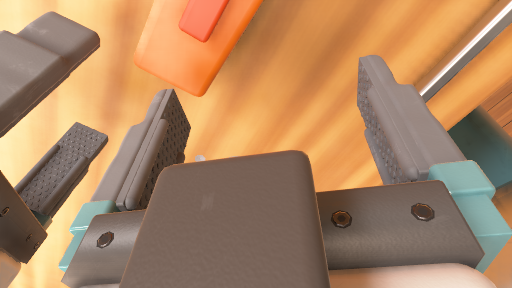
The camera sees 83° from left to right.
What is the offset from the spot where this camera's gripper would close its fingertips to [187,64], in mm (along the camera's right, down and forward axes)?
(-50, -25, 29)

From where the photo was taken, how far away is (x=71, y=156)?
0.729ft

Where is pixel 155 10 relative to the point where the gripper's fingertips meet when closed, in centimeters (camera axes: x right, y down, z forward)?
(-6.3, -5.0, 0.7)

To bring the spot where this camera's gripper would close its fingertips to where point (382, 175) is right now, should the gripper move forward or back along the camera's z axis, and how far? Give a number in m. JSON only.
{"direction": "back", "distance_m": 0.041}

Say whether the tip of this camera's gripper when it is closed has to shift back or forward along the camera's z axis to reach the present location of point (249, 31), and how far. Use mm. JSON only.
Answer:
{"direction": "forward", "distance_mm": 64}

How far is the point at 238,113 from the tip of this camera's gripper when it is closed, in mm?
120

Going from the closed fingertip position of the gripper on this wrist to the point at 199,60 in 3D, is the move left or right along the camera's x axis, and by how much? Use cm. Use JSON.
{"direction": "left", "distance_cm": 4.1}

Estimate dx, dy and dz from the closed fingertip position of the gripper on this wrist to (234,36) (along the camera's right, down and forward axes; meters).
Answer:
(-0.018, -0.038, 0.017)

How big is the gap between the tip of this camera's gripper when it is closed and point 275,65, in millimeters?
92

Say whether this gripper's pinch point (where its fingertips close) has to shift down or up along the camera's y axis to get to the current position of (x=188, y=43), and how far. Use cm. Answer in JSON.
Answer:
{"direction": "up", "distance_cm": 3.5}

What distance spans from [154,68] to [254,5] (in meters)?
0.076

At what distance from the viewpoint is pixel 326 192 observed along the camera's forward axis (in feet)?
0.242

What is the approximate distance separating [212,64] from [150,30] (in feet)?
0.134

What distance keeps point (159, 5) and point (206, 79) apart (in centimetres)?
5.1

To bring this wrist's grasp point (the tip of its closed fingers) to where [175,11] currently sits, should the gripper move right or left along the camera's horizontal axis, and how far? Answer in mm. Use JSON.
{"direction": "left", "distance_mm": 51}

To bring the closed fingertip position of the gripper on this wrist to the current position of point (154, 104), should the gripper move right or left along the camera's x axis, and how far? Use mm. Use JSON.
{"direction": "left", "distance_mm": 56}

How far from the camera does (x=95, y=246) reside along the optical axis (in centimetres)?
7.5

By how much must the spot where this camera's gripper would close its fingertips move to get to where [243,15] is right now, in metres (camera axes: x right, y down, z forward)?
(-0.013, -0.047, 0.008)

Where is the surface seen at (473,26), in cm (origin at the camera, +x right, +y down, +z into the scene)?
(16.2, -8.7, 21.4)

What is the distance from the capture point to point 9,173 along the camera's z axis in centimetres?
34.0
